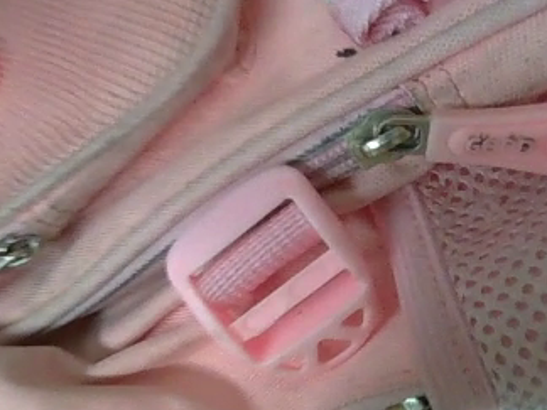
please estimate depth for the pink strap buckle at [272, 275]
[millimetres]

125 millimetres.

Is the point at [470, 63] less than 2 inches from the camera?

No.

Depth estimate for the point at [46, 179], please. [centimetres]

14.5 centimetres.

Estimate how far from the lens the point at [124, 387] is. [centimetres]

13.8 centimetres.

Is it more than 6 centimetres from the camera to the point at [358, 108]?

Yes.

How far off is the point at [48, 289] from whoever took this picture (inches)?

5.9 inches.

